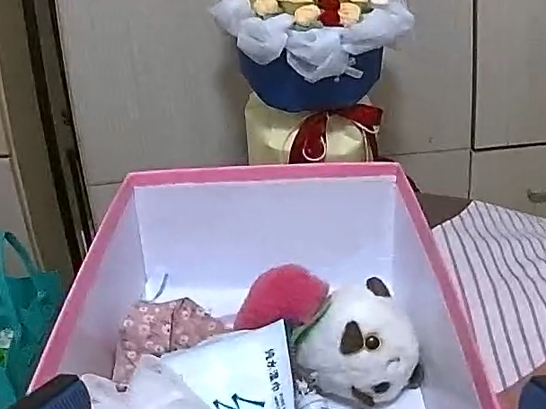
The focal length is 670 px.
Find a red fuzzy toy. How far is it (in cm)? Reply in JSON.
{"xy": [287, 292], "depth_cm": 38.9}
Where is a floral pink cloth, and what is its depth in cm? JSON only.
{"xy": [157, 329], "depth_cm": 38.8}
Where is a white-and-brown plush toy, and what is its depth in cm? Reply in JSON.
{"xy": [357, 350], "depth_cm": 37.6}
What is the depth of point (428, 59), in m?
1.113
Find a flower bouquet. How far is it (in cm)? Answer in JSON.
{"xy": [312, 21], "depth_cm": 80.2}
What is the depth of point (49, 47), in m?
1.069
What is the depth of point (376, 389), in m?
0.387
